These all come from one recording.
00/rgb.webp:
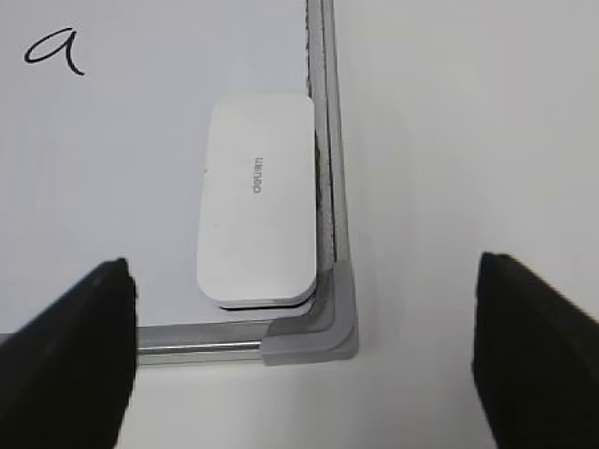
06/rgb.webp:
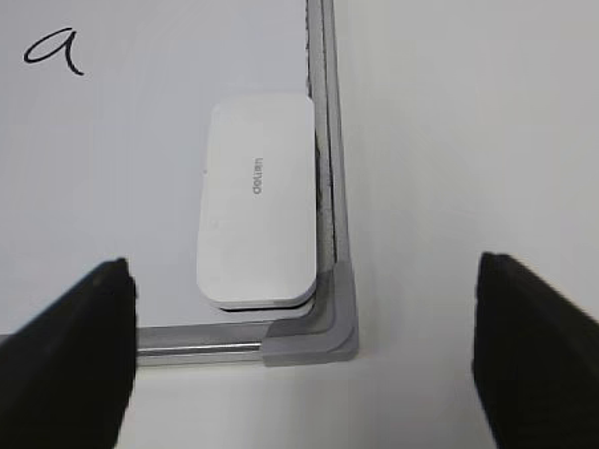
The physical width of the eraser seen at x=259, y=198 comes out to 6.2 cm.
